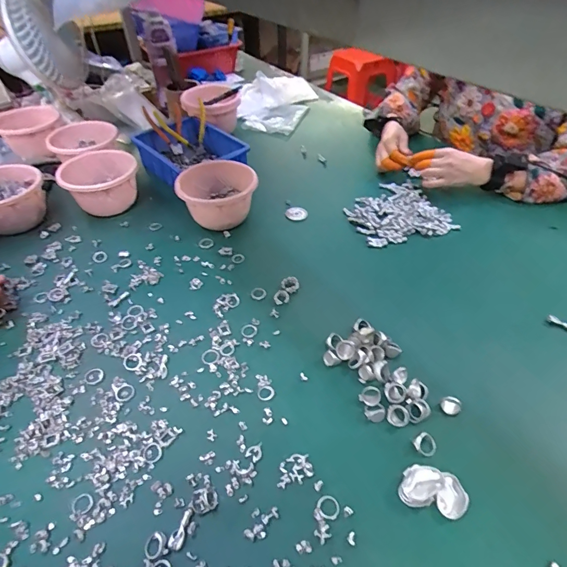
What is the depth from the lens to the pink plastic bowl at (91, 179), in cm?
80.6
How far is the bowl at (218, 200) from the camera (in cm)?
77.0
